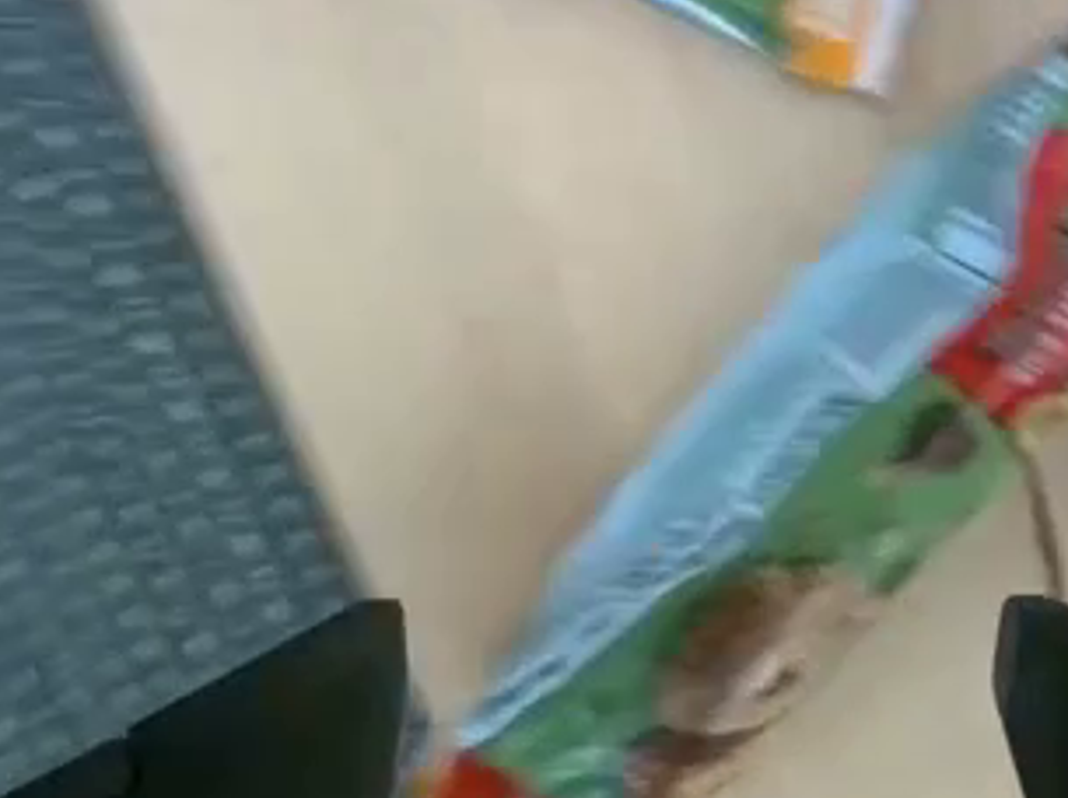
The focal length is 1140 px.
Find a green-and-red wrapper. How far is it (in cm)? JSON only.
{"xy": [849, 498], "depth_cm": 13.0}
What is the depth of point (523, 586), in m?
0.161
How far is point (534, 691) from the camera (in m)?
0.141
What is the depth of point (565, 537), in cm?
15.9
